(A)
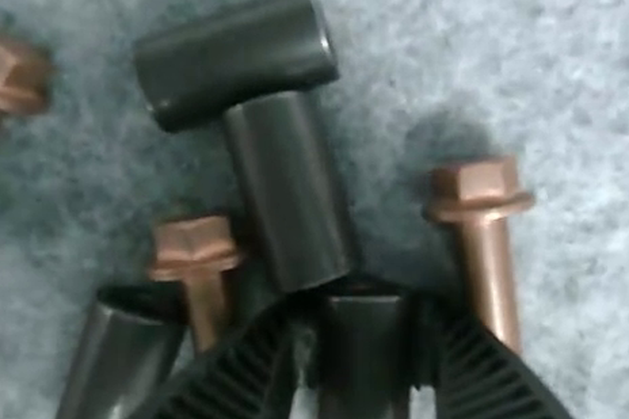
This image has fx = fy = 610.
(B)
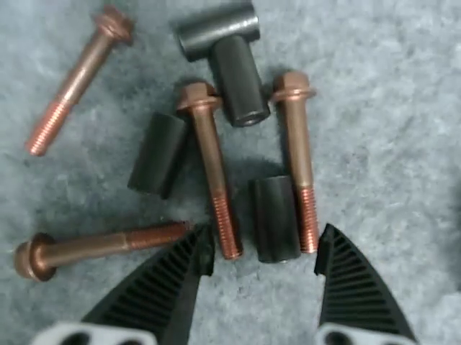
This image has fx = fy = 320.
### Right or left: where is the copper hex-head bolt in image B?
left

